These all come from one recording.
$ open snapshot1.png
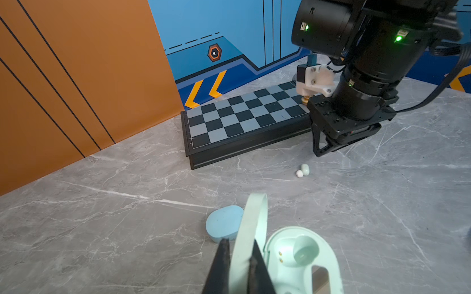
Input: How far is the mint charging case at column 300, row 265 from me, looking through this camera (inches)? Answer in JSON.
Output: {"value_in": 4.2}
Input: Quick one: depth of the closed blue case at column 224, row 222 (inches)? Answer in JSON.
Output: {"value_in": 10.9}
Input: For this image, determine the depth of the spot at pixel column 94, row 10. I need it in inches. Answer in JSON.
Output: {"value_in": 14.5}
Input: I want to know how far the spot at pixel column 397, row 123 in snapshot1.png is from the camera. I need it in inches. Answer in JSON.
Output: {"value_in": 15.8}
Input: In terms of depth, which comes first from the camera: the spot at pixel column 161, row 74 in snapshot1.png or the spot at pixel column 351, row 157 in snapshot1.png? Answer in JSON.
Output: {"value": "spot at pixel column 351, row 157 in snapshot1.png"}
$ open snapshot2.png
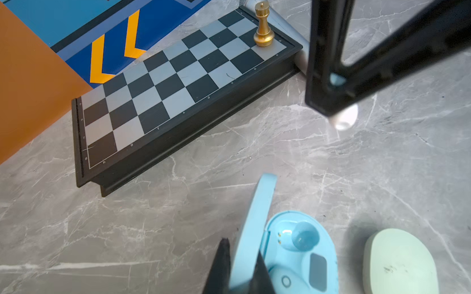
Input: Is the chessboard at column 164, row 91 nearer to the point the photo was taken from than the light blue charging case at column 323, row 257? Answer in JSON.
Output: {"value": false}
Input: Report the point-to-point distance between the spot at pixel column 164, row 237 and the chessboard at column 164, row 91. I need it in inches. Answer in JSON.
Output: {"value_in": 6.8}
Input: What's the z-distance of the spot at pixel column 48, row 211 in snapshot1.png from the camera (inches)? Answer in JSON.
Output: {"value_in": 14.4}
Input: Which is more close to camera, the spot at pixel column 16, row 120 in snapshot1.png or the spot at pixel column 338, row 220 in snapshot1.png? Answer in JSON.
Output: {"value": "spot at pixel column 338, row 220 in snapshot1.png"}
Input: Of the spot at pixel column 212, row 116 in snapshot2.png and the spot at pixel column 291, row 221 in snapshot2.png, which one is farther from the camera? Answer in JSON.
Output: {"value": "spot at pixel column 212, row 116 in snapshot2.png"}
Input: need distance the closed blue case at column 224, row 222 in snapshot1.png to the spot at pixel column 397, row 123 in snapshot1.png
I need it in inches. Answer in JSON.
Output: {"value_in": 16.2}
